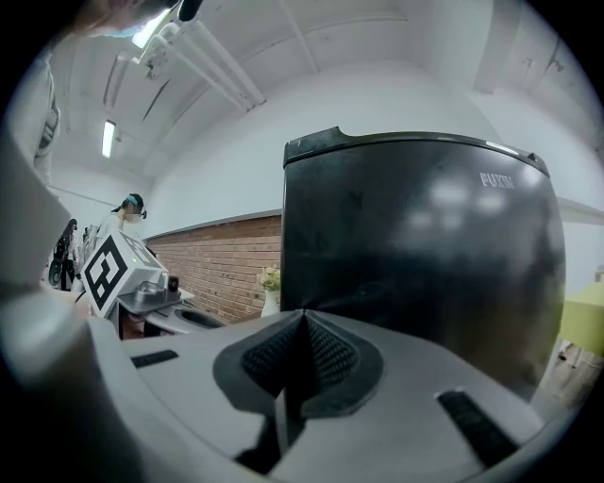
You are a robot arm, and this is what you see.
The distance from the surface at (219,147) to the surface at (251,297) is 65.3 inches.
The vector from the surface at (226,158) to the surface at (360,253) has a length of 64.4 inches.
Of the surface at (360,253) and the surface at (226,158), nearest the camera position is the surface at (360,253).
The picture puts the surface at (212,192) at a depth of 47.6 inches.
